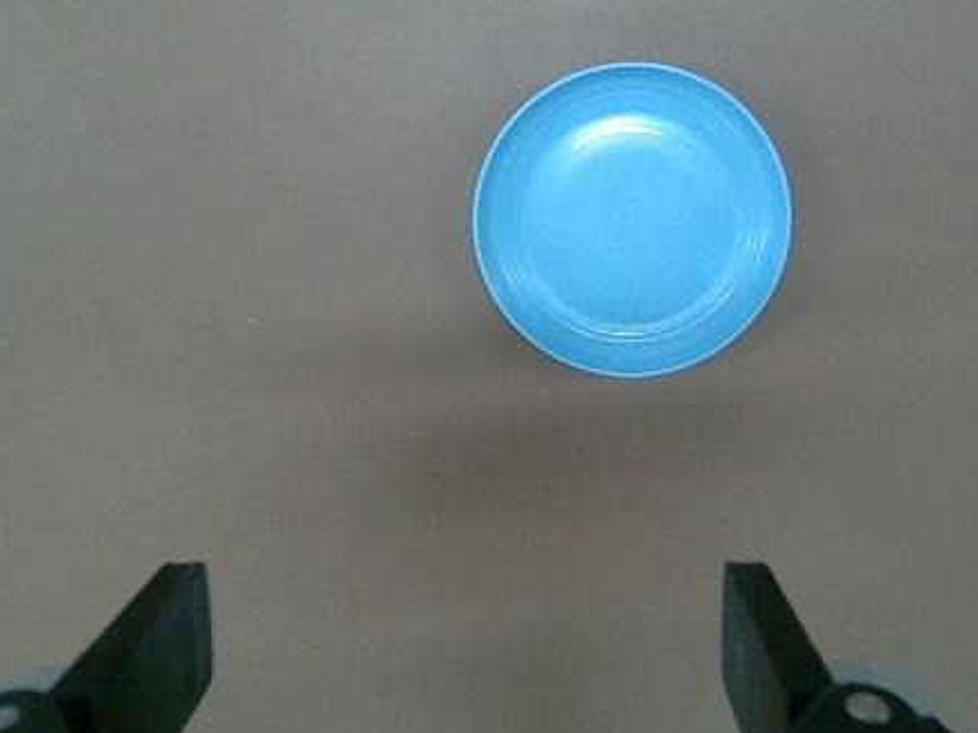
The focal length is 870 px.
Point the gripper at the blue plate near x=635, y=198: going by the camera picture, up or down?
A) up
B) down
A) up

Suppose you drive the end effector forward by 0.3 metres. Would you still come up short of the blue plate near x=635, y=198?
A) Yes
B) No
A) Yes

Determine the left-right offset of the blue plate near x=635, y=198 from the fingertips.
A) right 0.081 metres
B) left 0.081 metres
A) right 0.081 metres

